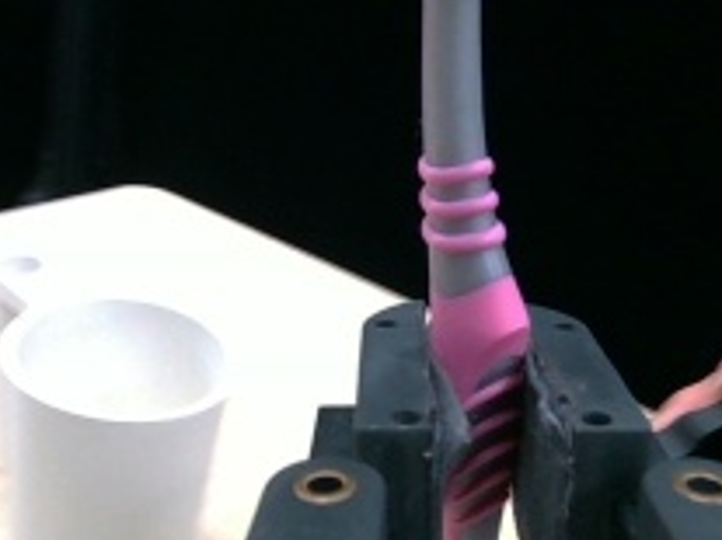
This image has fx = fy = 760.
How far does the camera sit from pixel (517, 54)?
about 88.7 cm

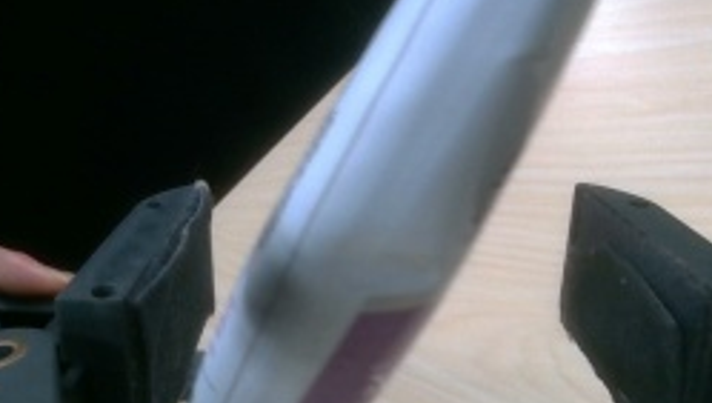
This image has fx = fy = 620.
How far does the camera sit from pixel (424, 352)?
about 28.9 cm

